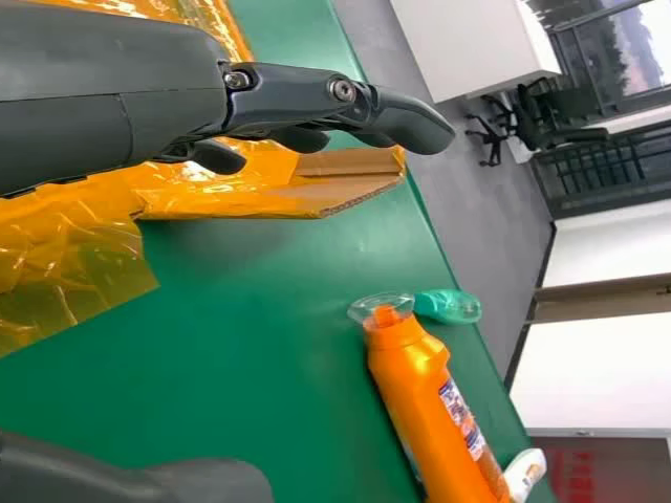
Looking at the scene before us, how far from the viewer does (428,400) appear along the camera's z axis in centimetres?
49.4

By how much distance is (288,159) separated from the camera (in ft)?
1.22

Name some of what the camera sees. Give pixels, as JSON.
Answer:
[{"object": "teal bottle", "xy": [447, 304]}]

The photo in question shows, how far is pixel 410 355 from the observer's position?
487 millimetres

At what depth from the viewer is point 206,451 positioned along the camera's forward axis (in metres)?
0.32
